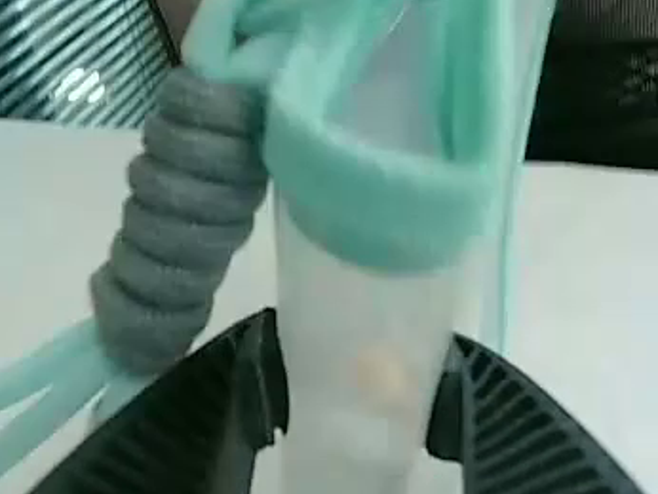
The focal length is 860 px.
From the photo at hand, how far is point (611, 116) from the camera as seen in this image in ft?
2.58

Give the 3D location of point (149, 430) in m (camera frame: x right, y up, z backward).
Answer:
(-0.022, -0.023, -0.110)

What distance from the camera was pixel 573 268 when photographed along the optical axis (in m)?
0.42

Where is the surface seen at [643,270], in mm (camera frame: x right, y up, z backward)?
(153, -12, -410)

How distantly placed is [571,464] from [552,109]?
727mm

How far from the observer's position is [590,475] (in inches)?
3.94

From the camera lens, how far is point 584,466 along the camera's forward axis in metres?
0.10

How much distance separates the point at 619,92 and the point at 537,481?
73.0 centimetres

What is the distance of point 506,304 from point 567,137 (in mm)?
452

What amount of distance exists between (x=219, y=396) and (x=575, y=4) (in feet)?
2.23

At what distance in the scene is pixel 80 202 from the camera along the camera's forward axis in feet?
1.67

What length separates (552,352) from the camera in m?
0.38

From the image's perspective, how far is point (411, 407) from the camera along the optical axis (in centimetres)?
14.0

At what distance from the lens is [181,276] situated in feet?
0.42

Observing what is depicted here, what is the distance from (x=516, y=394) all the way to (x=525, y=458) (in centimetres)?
1.8

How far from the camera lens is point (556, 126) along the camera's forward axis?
0.80 m

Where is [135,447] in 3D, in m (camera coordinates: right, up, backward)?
(-0.023, -0.024, -0.106)

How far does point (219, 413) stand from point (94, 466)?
18 millimetres
